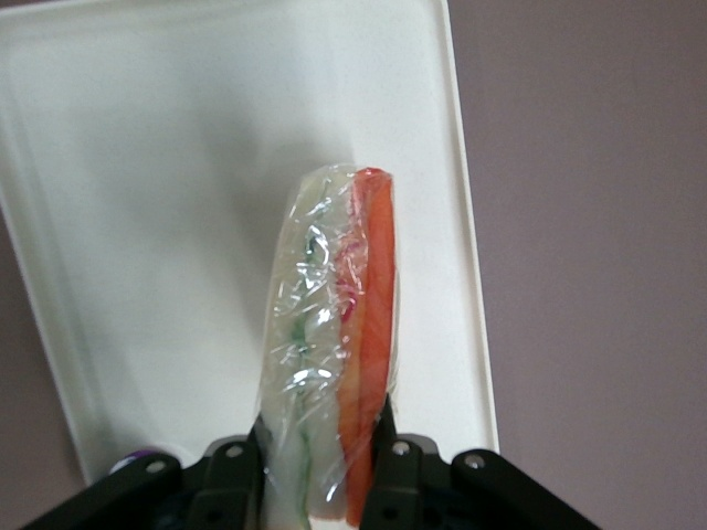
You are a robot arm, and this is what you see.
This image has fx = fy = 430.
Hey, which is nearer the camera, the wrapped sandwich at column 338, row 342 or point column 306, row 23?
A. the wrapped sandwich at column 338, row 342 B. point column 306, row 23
A. the wrapped sandwich at column 338, row 342
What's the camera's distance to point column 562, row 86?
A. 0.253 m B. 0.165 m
A. 0.253 m
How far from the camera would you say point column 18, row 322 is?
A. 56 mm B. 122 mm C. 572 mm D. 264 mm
D. 264 mm
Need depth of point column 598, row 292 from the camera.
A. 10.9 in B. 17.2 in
A. 10.9 in
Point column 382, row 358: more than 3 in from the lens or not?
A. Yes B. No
A. Yes
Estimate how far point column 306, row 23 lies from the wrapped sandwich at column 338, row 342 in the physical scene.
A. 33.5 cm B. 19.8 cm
B. 19.8 cm
